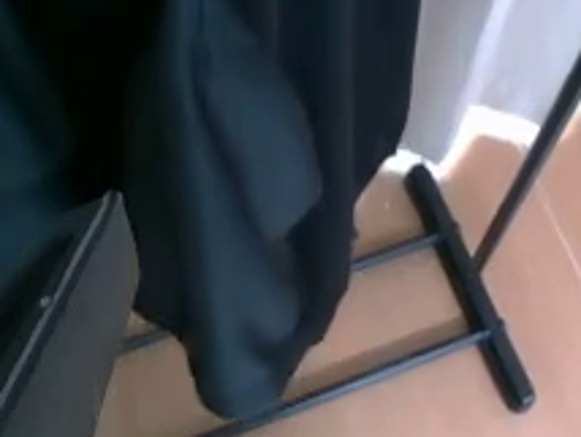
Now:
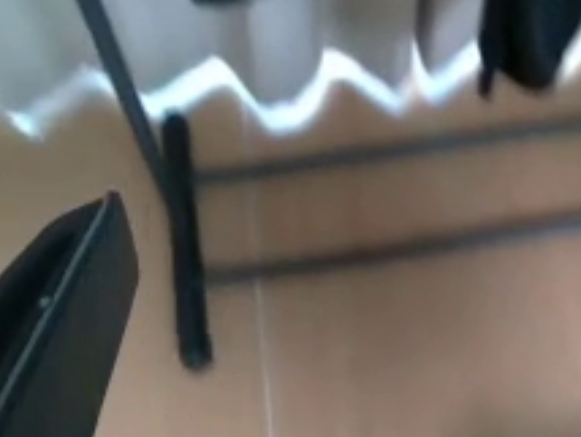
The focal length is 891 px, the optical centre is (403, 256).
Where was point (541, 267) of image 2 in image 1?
[336, 428]
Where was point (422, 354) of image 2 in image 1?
out of view
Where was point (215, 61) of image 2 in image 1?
out of view
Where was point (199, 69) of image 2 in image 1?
out of view
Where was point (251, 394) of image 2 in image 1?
out of view
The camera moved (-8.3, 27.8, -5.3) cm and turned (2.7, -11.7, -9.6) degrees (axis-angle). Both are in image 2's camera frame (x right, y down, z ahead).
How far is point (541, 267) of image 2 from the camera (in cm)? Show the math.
Same point in image 1: (336, 428)
Lens distortion: small
Corrected for the turn = (336, 428) rotated by (-2.7, 11.7, 9.6) degrees = (486, 474)
Parallax in y = 474 − 267 = 207 px
Pixels from centre = 474 − 256 = 218 px
Depth = (focal length × move down − pixels from centre × move ahead) ÷ parallax = (891 × 27.8 − 218 × (-5.3)) ÷ 207 = (24769.8 − (-1155.4)) ÷ 207 = 25925.2 ÷ 207 = 125.2 cm
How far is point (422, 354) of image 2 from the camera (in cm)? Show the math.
Same point in image 1: out of view, so can't triangulate
Depth by eye ≈ 119.1 cm
